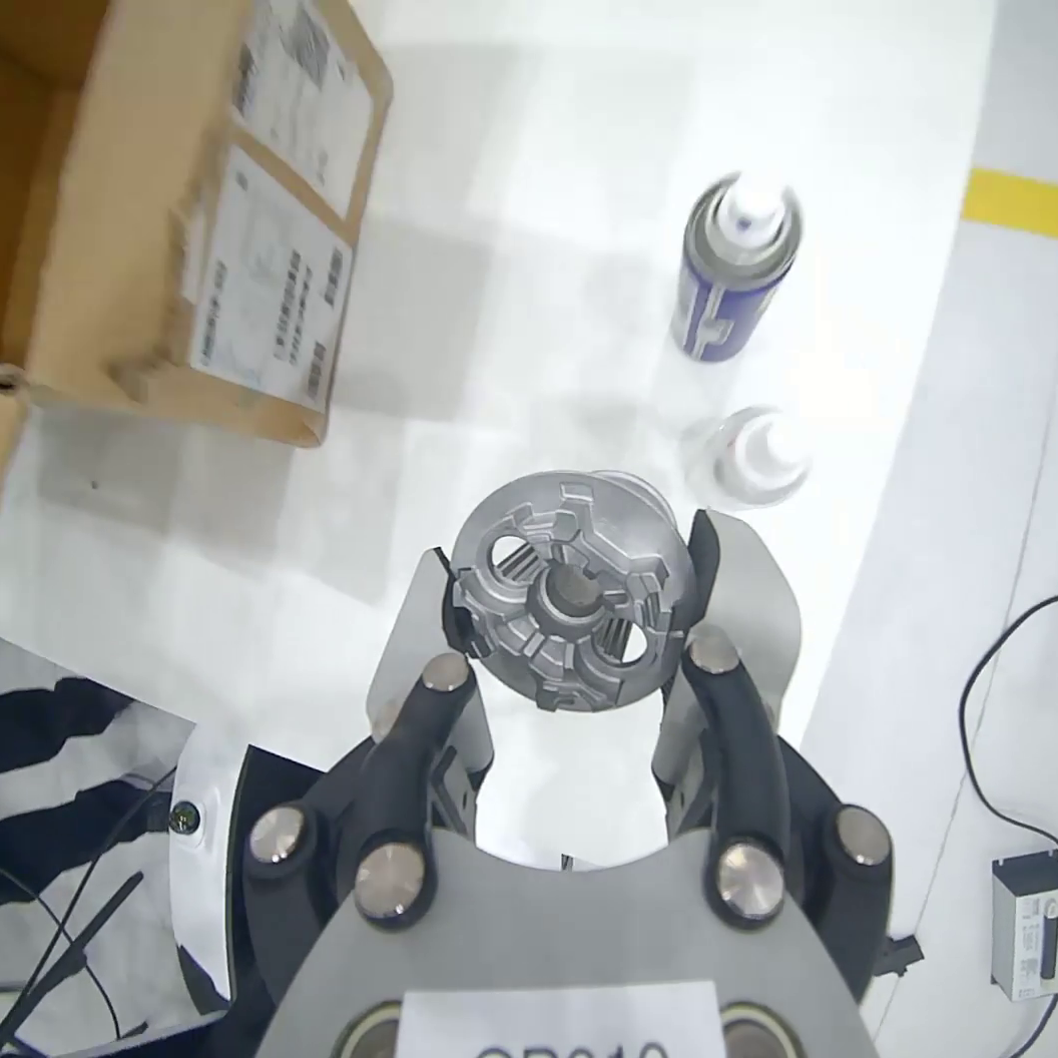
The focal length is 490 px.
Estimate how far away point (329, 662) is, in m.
0.32
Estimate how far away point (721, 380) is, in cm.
27.5
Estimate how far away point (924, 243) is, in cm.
25.7
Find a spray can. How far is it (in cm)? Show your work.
Position in the image: (731, 272)
Edges: (681, 252), (778, 285)
Size in pixels = sqrt((778 - 681)^2 + (285 - 252)^2) = 102 px
Actual size ≈ 4.0 cm
Distance from the camera = focal length * actual size / size in pixels = 490 * 4.0 / 102 = 19.2 cm
